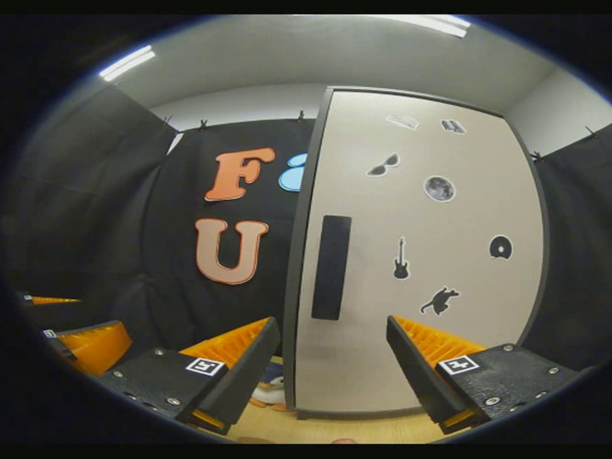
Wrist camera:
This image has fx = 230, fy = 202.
Q: camera to the door at pixel column 420, row 257 distance pls
(in inches) Use a full sentence.
A: The range from the camera to the door at pixel column 420, row 257 is 9.8 in.
Q: Check the photo: how much farther is the spot at pixel column 432, row 300 than the spot at pixel column 241, row 379 (inches)? Use a full sentence.
A: In this image, the spot at pixel column 432, row 300 is behind the spot at pixel column 241, row 379 by roughly 6.1 in.
Q: Estimate the distance that separates the handle at pixel column 330, row 267 and the door at pixel column 420, row 257. (in inches) Use a full sentence.
A: Taking depth into account, the handle at pixel column 330, row 267 and the door at pixel column 420, row 257 are 4.5 in apart.
Q: The spot at pixel column 330, row 238 is how far from the camera (inches)? Use a full sentence.
A: As far as I can tell, the spot at pixel column 330, row 238 is 10.5 in from the camera.
